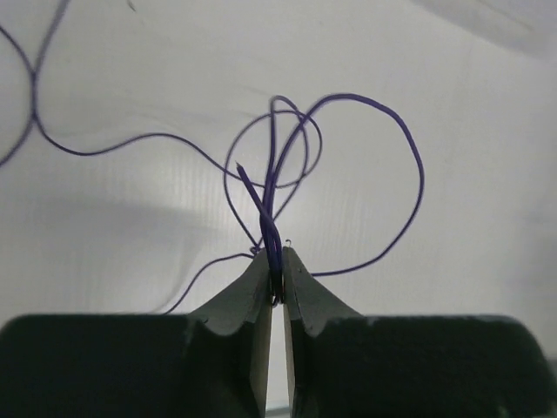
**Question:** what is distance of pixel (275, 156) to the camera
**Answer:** Roughly 26cm.

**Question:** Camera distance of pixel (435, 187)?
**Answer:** Roughly 33cm.

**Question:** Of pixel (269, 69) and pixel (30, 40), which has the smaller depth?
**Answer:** Pixel (30, 40).

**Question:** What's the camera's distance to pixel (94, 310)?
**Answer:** Roughly 23cm.

